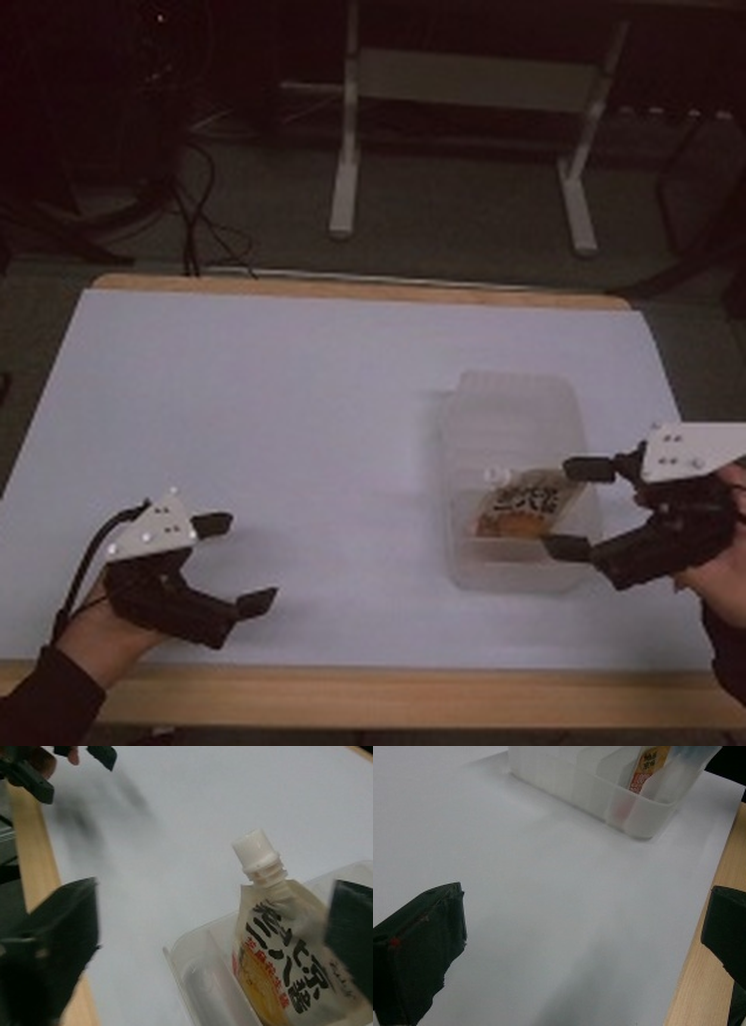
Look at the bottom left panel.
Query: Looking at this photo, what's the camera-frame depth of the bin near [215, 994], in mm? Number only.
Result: 269
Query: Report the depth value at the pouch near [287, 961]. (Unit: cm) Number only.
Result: 16.2
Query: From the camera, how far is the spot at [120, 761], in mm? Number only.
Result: 504
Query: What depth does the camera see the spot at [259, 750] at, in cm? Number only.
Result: 51.1
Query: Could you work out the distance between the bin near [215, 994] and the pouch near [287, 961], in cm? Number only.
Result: 12.4
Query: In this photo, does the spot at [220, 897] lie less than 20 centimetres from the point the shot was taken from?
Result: no
